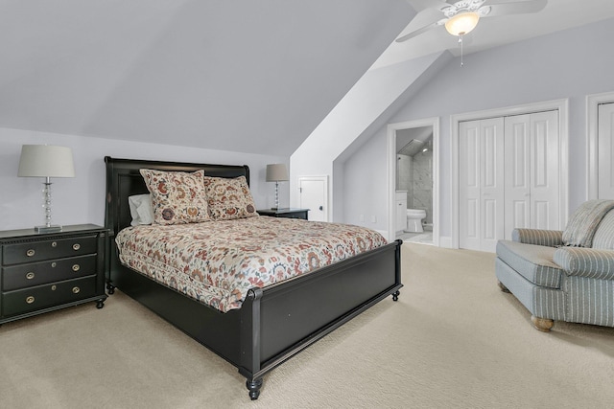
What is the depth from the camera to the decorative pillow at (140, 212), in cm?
295.9
